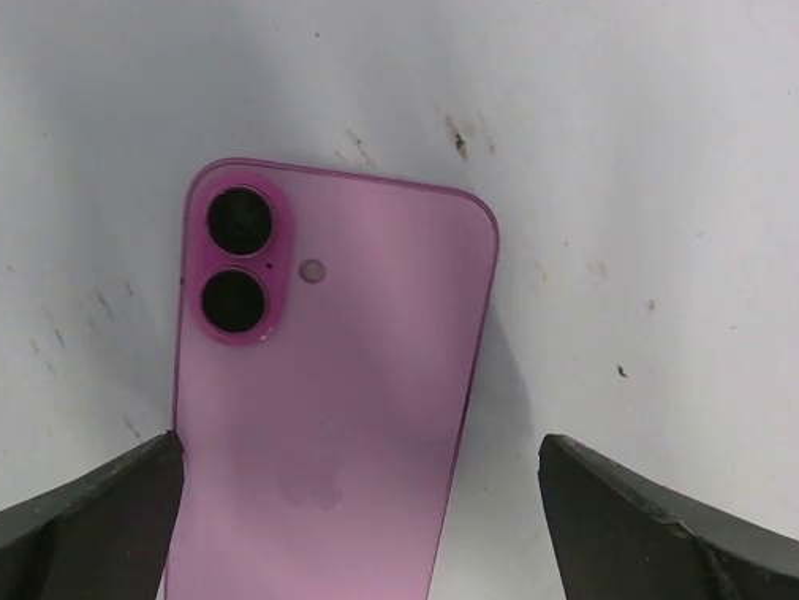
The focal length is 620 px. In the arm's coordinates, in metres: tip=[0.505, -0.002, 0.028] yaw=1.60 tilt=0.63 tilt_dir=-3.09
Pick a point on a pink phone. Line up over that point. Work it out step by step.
Pink phone: pixel (334, 326)
Spot straight below the gripper: (361, 429)
Gap right in the picture ≈ -0.006 m
Gap up in the picture ≈ 0.027 m
Picture right, in the arm's axes = (cos(yaw), sin(yaw)) = (cos(1.60), sin(1.60)) = (-0.029, 1.000)
Picture up, in the arm's axes = (-sin(yaw), cos(yaw)) = (-1.000, -0.029)
Move = gap right · picture right + gap up · picture up = -0.006 · (-0.029, 1.000) + 0.027 · (-1.000, -0.029) = (-0.027, -0.007) m
New position = tip + move = (0.505, -0.002) + (-0.027, -0.007) = (0.478, -0.009) m
Length of the move = √((-0.027)² + (-0.007)²) = 0.028 m
Lined up before moving (within 0.02 m)? 0.028 ≥ 0.02, so no
